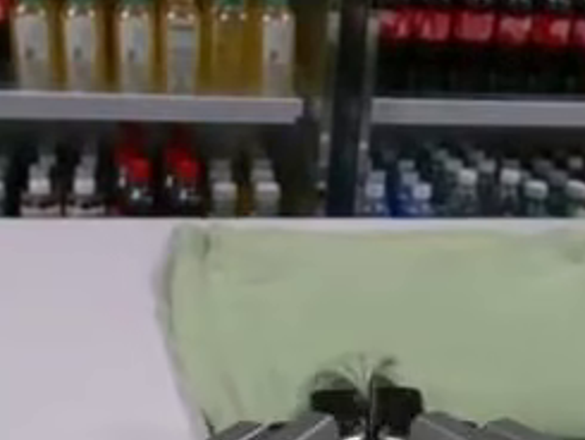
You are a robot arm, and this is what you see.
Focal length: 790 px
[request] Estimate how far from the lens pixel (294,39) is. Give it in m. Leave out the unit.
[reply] 1.246
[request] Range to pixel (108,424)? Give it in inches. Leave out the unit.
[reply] 12.7
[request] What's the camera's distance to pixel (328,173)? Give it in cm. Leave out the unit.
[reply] 119.7
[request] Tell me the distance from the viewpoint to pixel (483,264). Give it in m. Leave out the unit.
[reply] 0.483
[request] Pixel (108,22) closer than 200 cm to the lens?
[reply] yes
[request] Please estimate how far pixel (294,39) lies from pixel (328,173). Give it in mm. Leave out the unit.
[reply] 226
